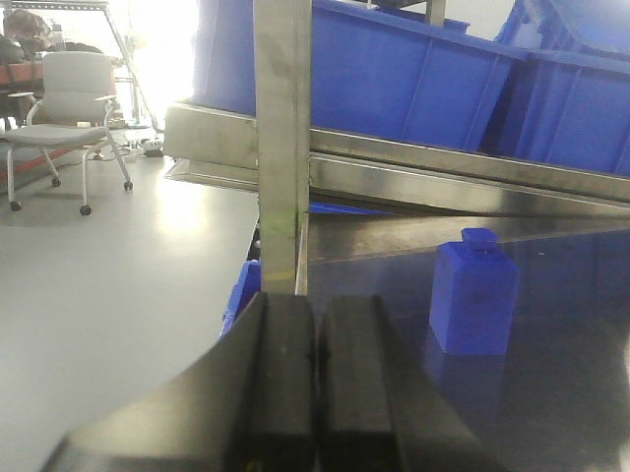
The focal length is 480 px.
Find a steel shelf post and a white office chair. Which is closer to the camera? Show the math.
Steel shelf post: pixel (283, 147), depth ≈ 59.2 cm
White office chair: pixel (68, 108), depth ≈ 286.0 cm
Depths: 59.2 < 286.0
Closer to the camera: steel shelf post
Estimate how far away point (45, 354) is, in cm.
152.7
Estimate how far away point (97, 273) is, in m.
2.045
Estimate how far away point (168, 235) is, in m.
2.426
